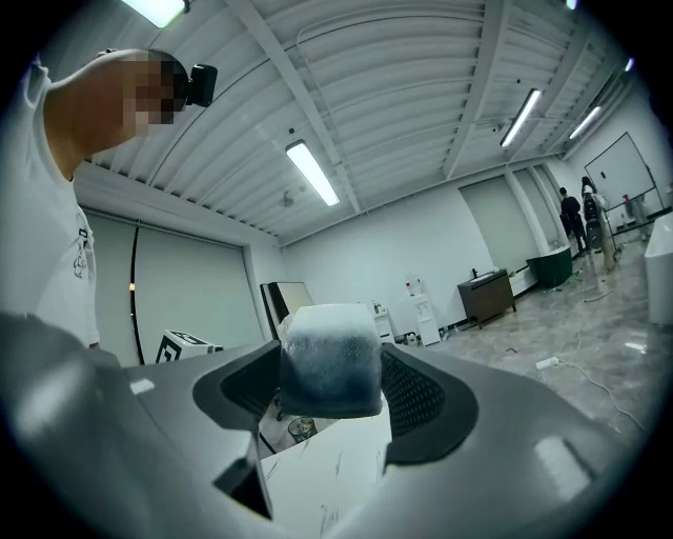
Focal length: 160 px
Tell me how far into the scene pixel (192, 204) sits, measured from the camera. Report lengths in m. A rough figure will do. That's 1.68 meters.
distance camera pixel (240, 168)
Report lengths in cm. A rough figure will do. Pixel (240, 168) sits about 155 centimeters away.
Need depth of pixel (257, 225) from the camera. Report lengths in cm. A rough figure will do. Approximately 285 centimeters.
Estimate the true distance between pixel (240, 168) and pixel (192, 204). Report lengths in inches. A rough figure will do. Somewhere around 36 inches.
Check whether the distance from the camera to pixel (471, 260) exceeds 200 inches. nope
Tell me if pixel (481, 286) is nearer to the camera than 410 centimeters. yep
